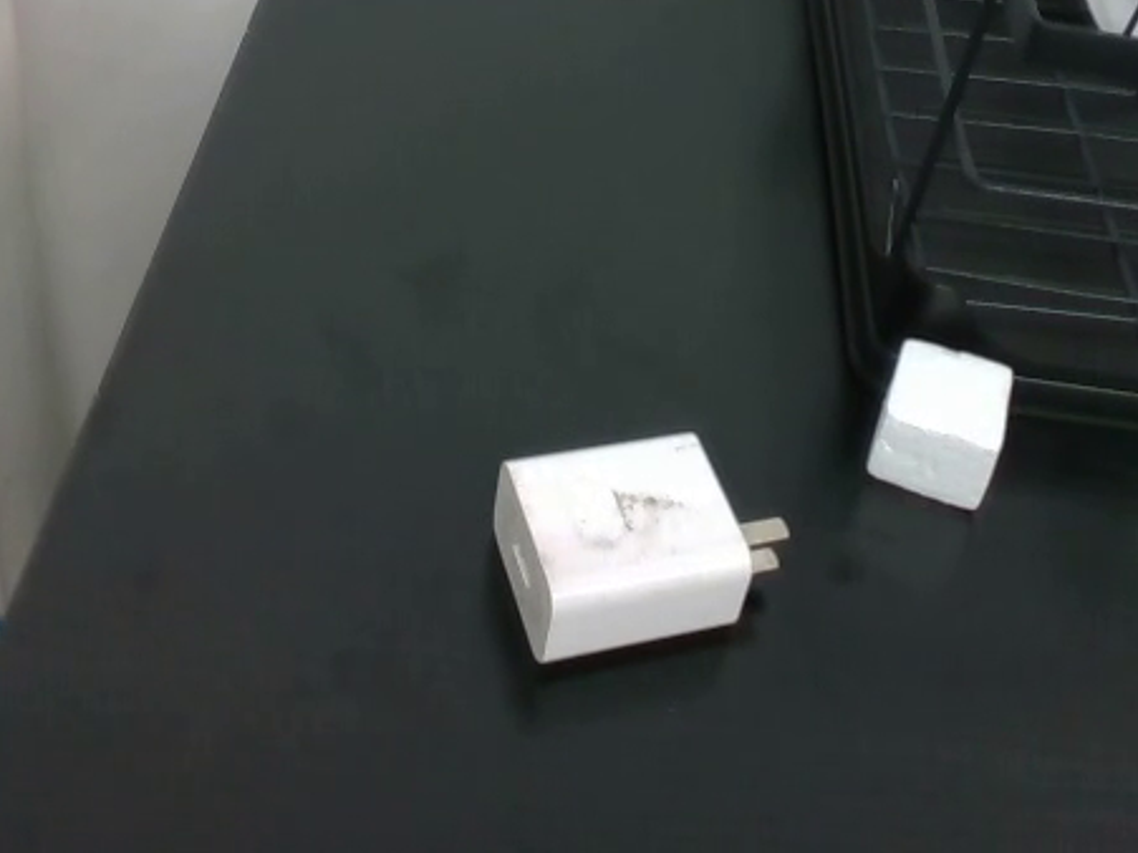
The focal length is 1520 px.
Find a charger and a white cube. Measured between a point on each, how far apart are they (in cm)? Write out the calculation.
Charger: pixel (624, 543), depth ~ 37.9 cm
White cube: pixel (942, 422), depth ~ 42.3 cm
Offset in the image plane ~ 9.0 cm
Depth offset = 42.3 - 37.9 = 4.4 cm
Straight-line distance = sqrt(offset in the image plane**2 + depth offset**2) = sqrt(9.0**2 + 4.4**2) = 10.0 cm
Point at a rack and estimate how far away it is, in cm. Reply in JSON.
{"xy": [1066, 203], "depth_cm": 54.6}
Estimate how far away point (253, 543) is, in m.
0.391
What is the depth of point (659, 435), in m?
0.448
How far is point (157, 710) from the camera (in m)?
0.350
